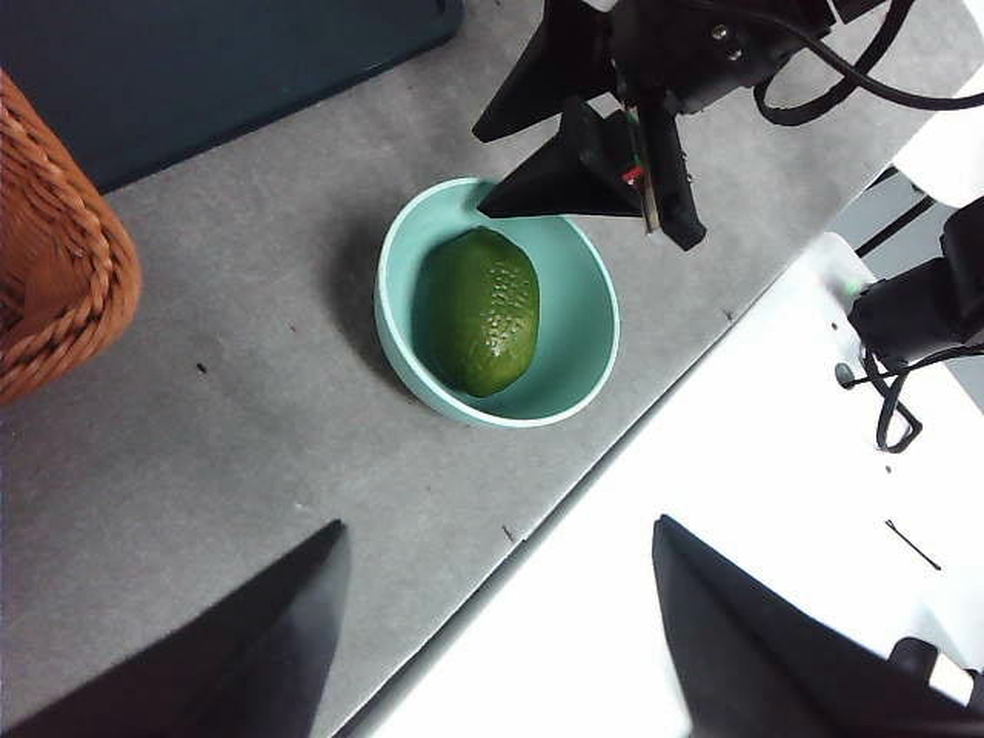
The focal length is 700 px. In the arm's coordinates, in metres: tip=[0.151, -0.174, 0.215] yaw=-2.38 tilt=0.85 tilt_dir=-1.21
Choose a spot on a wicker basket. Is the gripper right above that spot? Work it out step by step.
Wicker basket: pixel (69, 268)
Where the gripper would land: (310, 616)
Offset right in the image: about -0.102 m
Offset up in the image: about 0.107 m
Image right, in the arm's axes = (cos(yaw), sin(yaw)) = (cos(-2.38), sin(-2.38)) = (-0.724, -0.690)
Image up, in the arm's axes = (-sin(yaw), cos(yaw)) = (0.690, -0.724)
Move = offset right * image right + offset up * image up = -0.102 * (-0.724, -0.690) + 0.107 * (0.690, -0.724) = (0.148, -0.007) m
Target = tip + move = (0.151, -0.174) + (0.148, -0.007) = (0.299, -0.181) m
Distance to move = sqrt(0.148^2 + (-0.007)^2) = 0.148 m
Lined up (within 0.02 m)? 0.148 >= 0.02, so no
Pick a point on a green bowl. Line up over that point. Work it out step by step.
Green bowl: pixel (572, 365)
Where the gripper would land: (310, 616)
Offset right in the image: about 0.108 m
Offset up in the image: about 0.116 m
Image right, in the arm's axes = (cos(yaw), sin(yaw)) = (cos(-2.38), sin(-2.38)) = (-0.724, -0.690)
Image up, in the arm's axes = (-sin(yaw), cos(yaw)) = (0.690, -0.724)
Move = offset right * image right + offset up * image up = 0.108 * (-0.724, -0.690) + 0.116 * (0.690, -0.724) = (0.002, -0.159) m
Target = tip + move = (0.151, -0.174) + (0.002, -0.159) = (0.153, -0.333) m
Distance to move = sqrt(0.002^2 + (-0.159)^2) = 0.159 m
Lined up to begin with (within 0.02 m)? 0.159 >= 0.02, so no
